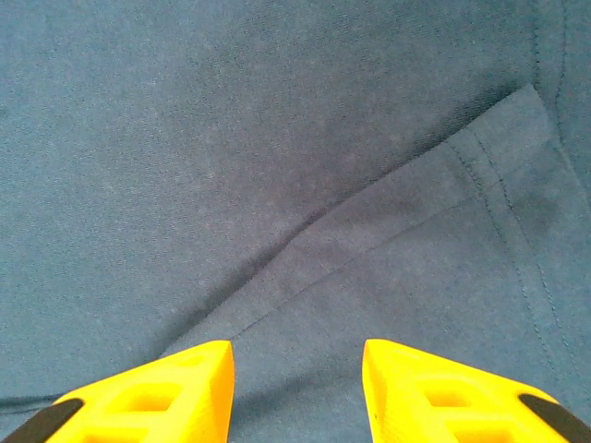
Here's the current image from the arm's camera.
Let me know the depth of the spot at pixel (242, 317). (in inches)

around 5.7 inches

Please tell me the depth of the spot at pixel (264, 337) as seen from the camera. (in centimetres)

around 14.5 centimetres

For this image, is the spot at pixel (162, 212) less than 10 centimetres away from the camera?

no

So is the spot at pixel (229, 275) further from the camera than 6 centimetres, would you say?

yes

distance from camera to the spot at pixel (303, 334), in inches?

around 5.6 inches

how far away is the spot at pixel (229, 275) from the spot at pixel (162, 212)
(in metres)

around 0.037 metres

